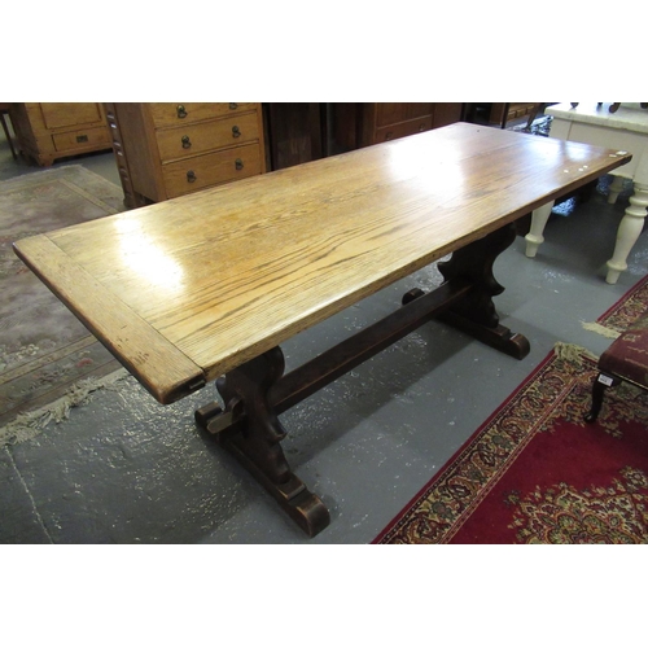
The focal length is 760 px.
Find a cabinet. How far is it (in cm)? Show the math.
Position in the image: (184, 147)
Endpoints: (115, 153), (263, 139)
Size in the image = √((263 - 115)² + (153 - 139)²) = 149 px
Physical size ≈ 79.1 cm
Distance from the camera = focal length × physical size / size in the image = 760 × 79.1 / 149 = 403.5 cm
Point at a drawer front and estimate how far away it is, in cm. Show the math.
Position in the image: (192, 112)
Endpoints: (150, 115), (255, 106)
Size in the image = √((255 - 150)² + (115 - 106)²) = 105 px
Physical size ≈ 53.6 cm
Distance from the camera = focal length × physical size / size in the image = 760 × 53.6 / 105 = 388.0 cm
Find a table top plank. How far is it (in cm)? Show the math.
Position in the image: (306, 237)
Endpoints: (73, 310), (617, 154)
Size in the image = √((617 - 73)² + (310 - 154)²) = 566 px
Physical size ≈ 174.7 cm
Distance from the camera = focal length × physical size / size in the image = 760 × 174.7 / 566 = 234.6 cm
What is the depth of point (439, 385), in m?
2.958
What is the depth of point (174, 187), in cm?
400.3
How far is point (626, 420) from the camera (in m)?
2.806
